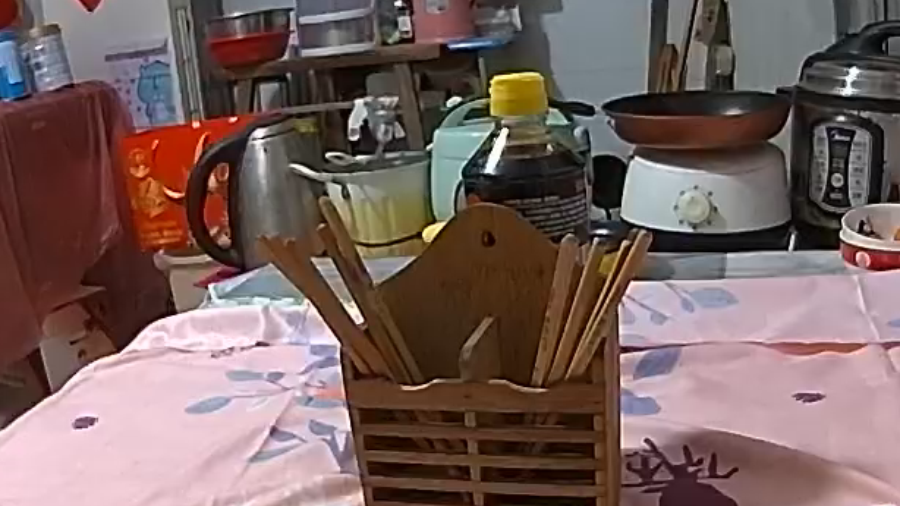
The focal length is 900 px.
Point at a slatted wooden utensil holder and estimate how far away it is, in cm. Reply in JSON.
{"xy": [472, 470], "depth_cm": 49.0}
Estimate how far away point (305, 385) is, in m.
0.774
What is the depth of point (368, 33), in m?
2.455
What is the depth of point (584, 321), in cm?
44.0
